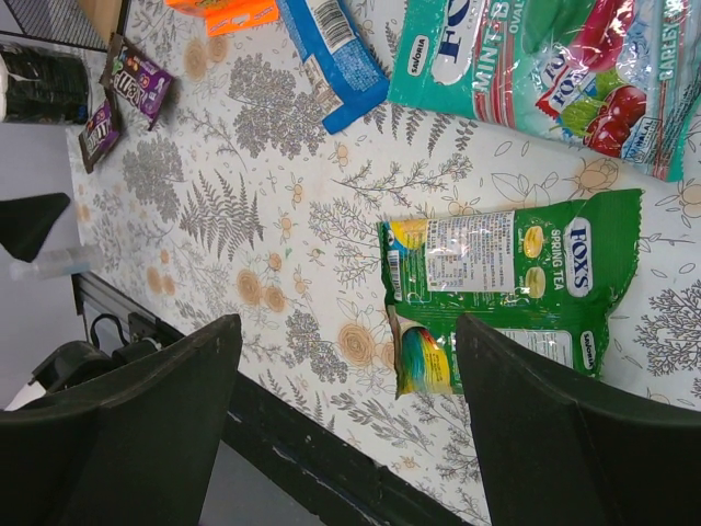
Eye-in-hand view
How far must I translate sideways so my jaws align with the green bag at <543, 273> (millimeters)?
110 millimeters to the right, roughly.
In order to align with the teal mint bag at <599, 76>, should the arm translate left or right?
The answer is right.
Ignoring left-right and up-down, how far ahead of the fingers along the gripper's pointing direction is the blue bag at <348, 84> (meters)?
Estimated 0.22 meters.
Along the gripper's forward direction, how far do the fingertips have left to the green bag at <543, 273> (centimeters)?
Estimated 7 centimeters.
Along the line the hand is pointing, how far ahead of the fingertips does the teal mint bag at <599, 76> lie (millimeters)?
Estimated 120 millimeters.
